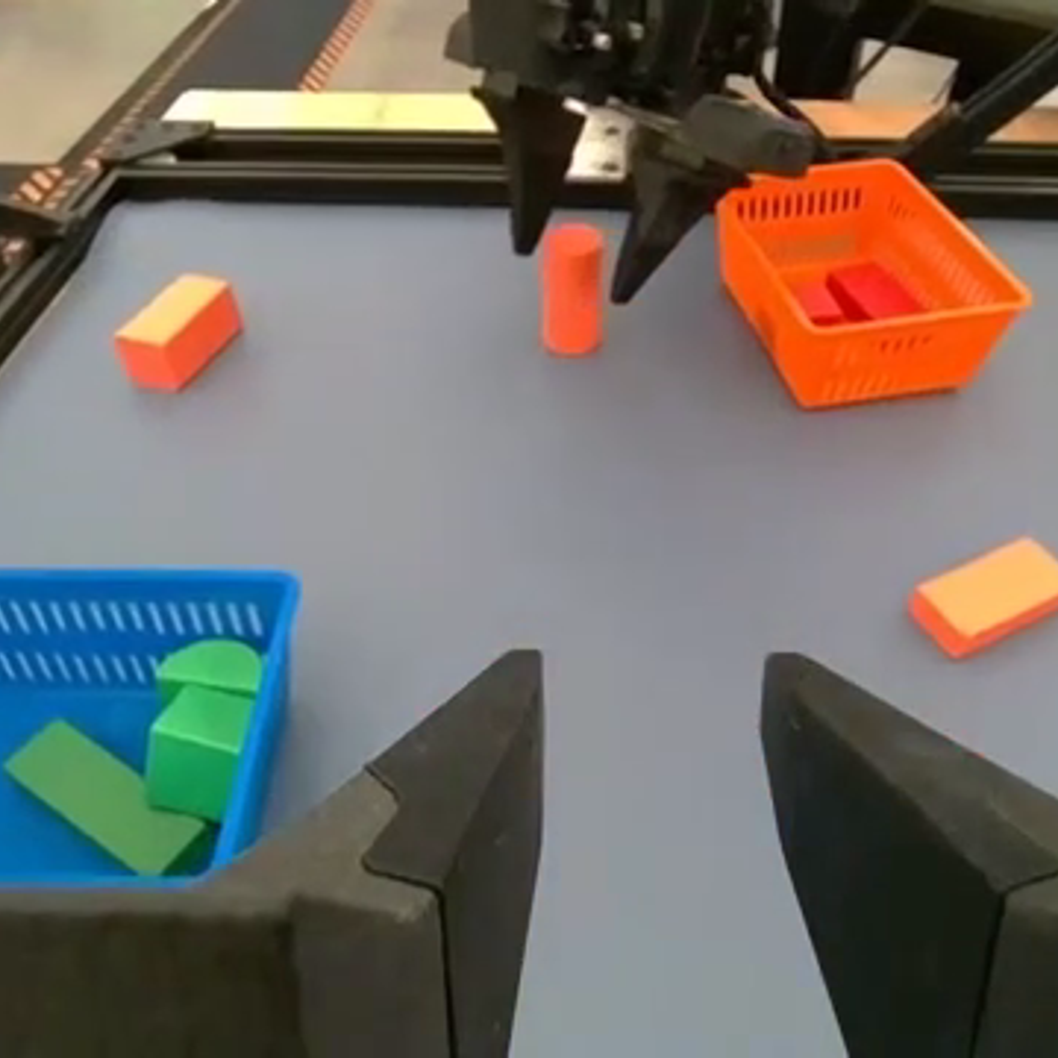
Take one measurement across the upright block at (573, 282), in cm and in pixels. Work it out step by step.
Real size ≈ 6.7 cm
Edge pixels: (573, 224), (573, 357)
Size in the image = 357 - 224 = 133 px
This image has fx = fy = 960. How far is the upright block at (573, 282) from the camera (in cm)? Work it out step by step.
Distance from the camera = focal length × real size / size in the image = 960 × 6.7 / 133 = 48.4 cm
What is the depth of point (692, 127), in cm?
37.4
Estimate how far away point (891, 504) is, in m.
0.43
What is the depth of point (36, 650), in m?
0.35
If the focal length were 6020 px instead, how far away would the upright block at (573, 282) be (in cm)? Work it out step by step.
Distance from the camera = focal length × real size / size in the image = 6020 × 6.7 / 133 = 303.3 cm
